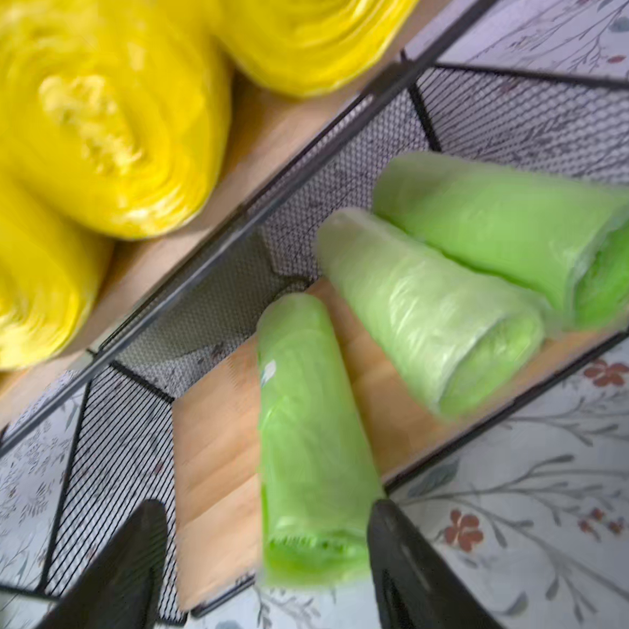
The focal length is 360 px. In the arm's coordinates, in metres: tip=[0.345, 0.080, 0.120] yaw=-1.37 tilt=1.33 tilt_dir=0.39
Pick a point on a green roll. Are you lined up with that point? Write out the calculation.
Green roll: pixel (312, 436)
Spot straight below the gripper: (424, 600)
Offset right in the picture ≈ -0.010 m
Offset up in the picture ≈ 0.046 m
Picture right, in the arm's axes = (cos(yaw), sin(yaw)) = (cos(-1.37), sin(-1.37)) = (0.199, -0.980)
Picture up, in the arm's axes = (-sin(yaw), cos(yaw)) = (0.980, 0.199)
Move = offset right × picture right + offset up × picture up = -0.010 × (0.199, -0.980) + 0.046 × (0.980, 0.199) = (0.043, 0.019) m
Goal = tip + move = (0.345, 0.080) + (0.043, 0.019) = (0.388, 0.099) m
Distance to move = √(0.043² + 0.019²) = 0.047 m
Lined up (within 0.02 m)? 0.047 ≥ 0.02, so no
